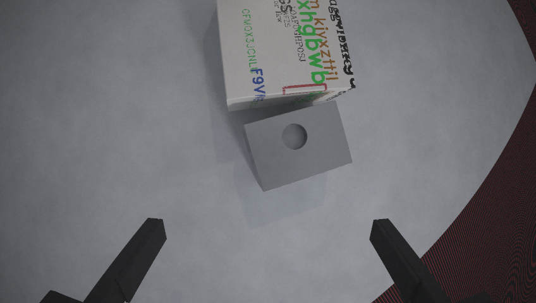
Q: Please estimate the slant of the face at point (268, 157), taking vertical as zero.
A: 90°
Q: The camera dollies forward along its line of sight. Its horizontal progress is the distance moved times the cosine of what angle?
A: 82°
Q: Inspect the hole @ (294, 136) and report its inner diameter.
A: 2.0 cm
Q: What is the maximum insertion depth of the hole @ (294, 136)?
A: 0.9 cm
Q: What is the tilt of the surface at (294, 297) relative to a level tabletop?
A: 0°
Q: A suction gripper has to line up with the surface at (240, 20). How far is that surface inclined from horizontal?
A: 0°
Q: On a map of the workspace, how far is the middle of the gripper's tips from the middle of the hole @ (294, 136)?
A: 5.5 cm
